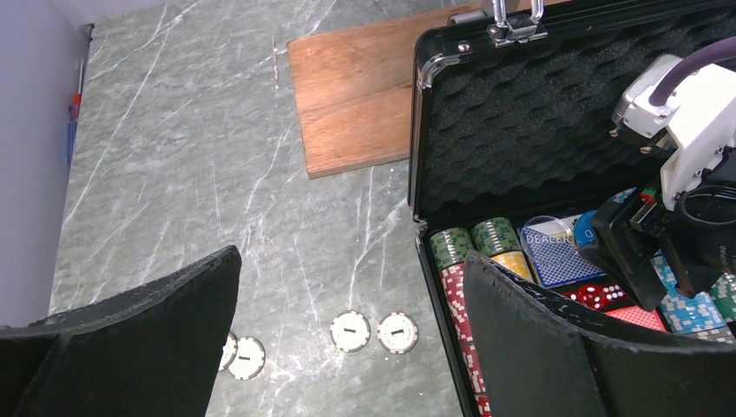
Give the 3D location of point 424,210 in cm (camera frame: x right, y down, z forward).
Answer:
(5.7, 0.0, 37.0)

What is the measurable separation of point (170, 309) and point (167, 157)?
44.7 cm

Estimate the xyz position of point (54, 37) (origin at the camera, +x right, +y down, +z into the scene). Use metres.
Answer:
(-0.469, -0.259, 0.555)

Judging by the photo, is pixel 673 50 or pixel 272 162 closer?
pixel 673 50

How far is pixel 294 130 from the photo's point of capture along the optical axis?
0.479 metres

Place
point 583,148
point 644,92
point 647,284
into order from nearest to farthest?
point 644,92 → point 647,284 → point 583,148

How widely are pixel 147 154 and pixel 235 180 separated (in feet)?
0.432

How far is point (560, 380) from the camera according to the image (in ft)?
0.246

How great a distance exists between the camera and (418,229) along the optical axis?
15.05 inches

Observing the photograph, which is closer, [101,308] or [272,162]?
[101,308]

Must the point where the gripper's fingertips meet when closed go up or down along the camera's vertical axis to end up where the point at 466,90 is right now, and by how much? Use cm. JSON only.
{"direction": "up", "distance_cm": 9.2}

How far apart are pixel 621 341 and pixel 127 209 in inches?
20.22

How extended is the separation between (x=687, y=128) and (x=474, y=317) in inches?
6.69

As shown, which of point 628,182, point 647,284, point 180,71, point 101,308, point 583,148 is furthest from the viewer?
point 180,71

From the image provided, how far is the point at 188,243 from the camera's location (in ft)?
1.406

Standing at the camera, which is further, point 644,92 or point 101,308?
point 644,92

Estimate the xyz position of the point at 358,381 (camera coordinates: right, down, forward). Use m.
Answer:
(-0.008, 0.164, 0.359)

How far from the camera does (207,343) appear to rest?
0.115 m

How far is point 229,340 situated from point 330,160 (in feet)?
0.736

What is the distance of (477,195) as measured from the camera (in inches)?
14.78

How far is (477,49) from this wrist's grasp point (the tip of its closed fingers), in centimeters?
13.1

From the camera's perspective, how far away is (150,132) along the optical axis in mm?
495

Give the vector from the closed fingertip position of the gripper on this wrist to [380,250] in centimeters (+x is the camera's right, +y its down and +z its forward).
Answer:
(2.1, 2.6, 26.0)

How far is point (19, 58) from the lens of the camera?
0.491 metres

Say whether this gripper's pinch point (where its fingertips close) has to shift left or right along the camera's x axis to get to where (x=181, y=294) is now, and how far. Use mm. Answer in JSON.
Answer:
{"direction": "left", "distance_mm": 43}

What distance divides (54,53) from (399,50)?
510 mm

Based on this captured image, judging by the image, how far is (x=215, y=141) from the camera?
0.482 m
